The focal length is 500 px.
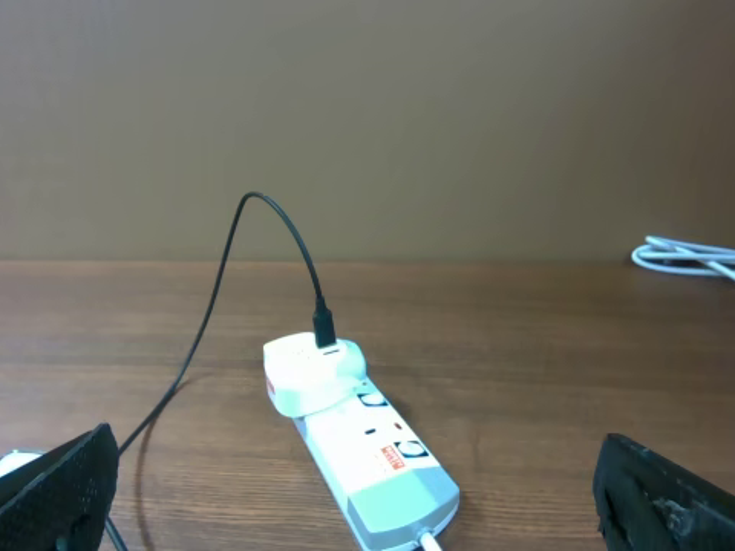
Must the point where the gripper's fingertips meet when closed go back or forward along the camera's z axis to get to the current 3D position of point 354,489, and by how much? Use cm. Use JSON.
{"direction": "forward", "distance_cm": 19.4}

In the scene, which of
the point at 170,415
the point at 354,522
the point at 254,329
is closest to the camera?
the point at 354,522

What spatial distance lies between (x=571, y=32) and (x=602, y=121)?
105 mm

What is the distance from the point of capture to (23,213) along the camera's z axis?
641 mm

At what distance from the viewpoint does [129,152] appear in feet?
1.977

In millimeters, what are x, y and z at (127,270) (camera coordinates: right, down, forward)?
(-308, -7, 631)

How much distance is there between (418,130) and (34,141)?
18.57 inches

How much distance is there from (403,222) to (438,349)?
0.219 m

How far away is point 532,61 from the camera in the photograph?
1.788 feet

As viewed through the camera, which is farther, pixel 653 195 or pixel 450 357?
pixel 653 195

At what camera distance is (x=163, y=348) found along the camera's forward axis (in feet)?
1.535

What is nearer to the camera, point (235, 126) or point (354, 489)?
point (354, 489)

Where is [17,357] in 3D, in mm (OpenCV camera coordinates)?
(-327, 77, 453)

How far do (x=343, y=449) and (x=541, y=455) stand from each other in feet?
0.455

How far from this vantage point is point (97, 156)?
60.6 cm

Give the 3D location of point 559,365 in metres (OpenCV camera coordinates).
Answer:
(0.169, 0.079, 0.440)

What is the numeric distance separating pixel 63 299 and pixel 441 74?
1.636 feet

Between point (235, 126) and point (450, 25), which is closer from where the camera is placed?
point (450, 25)

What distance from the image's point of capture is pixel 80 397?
15.83 inches

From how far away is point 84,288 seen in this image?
0.581 meters

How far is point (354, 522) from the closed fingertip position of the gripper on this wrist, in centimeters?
21.6

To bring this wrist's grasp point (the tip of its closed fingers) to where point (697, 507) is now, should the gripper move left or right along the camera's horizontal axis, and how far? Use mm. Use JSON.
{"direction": "right", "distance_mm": 48}

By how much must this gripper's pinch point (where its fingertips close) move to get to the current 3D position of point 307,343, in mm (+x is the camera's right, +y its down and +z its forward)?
(-42, 15, 267)

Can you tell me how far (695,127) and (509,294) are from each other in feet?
0.946

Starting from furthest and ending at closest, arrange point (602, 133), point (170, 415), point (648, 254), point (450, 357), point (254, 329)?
point (648, 254), point (602, 133), point (254, 329), point (450, 357), point (170, 415)

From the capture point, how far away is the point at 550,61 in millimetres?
544

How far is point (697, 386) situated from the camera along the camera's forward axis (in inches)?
16.27
